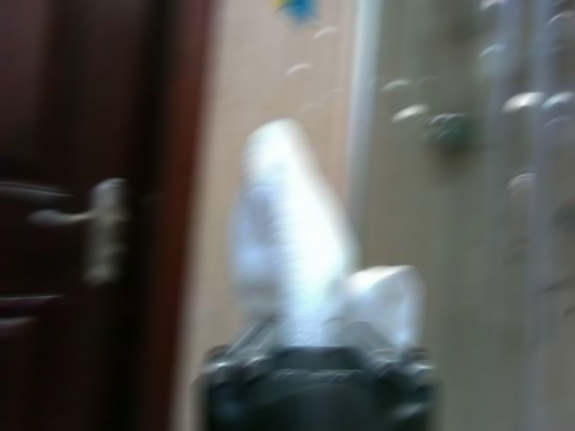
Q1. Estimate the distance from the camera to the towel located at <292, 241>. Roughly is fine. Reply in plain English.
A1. Along the camera's viewing axis, the towel located at <292, 241> is 16 cm out.

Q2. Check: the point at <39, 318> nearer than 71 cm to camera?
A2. Yes

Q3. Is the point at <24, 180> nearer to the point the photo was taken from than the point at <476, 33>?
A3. Yes

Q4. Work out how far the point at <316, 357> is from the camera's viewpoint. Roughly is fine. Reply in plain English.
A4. The image puts the point at <316, 357> at a depth of 13 cm.

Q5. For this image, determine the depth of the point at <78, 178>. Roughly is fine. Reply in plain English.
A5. The estimated depth of the point at <78, 178> from the camera is 51 cm.

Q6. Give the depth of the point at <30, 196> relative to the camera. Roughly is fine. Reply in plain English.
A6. The point at <30, 196> has a depth from the camera of 47 cm.

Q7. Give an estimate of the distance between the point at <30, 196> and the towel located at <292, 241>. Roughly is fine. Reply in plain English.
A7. The point at <30, 196> and the towel located at <292, 241> are 53 cm apart.

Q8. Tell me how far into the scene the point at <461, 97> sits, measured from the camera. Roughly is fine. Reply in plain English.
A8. Relative to the camera, the point at <461, 97> sits at a depth of 73 cm.

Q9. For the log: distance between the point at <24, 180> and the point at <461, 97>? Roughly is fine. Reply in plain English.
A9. Straight-line distance, the point at <24, 180> to the point at <461, 97>: 91 cm.

